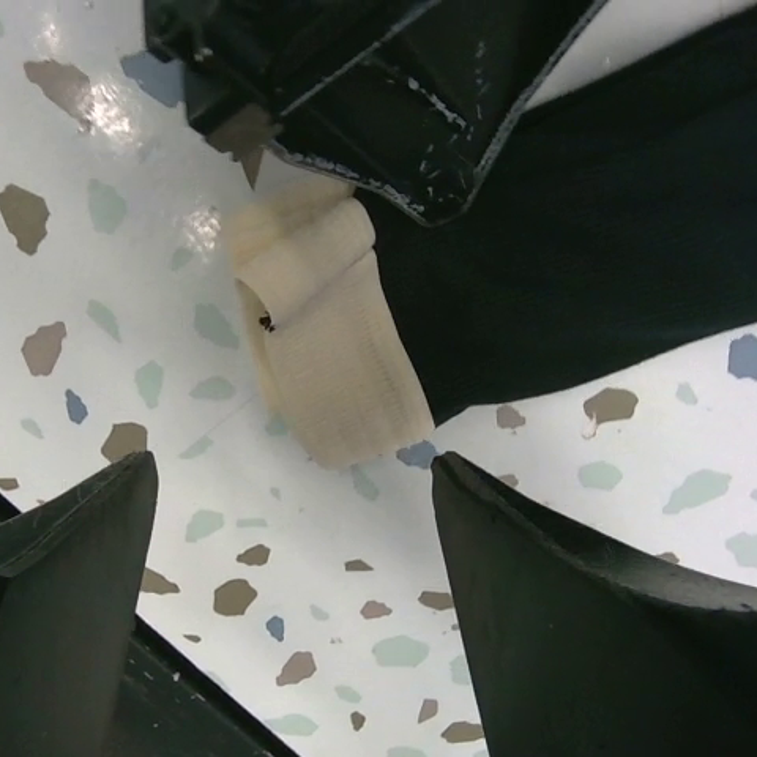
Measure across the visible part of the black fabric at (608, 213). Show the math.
Physical size ≈ 7.6 cm
Edge pixels: (568, 95), (657, 353)
Apparent size = √((657 - 568)² + (353 - 95)²) = 273 px
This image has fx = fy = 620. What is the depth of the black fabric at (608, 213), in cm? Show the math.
Depth = focal length · physical size / apparent size = 620 · 7.6 / 273 = 17.3 cm
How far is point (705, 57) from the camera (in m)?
0.151
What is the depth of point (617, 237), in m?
0.163
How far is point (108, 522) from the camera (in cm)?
11.0
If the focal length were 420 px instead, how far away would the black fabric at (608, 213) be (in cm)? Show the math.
Depth = focal length · physical size / apparent size = 420 · 7.6 / 273 = 11.7 cm
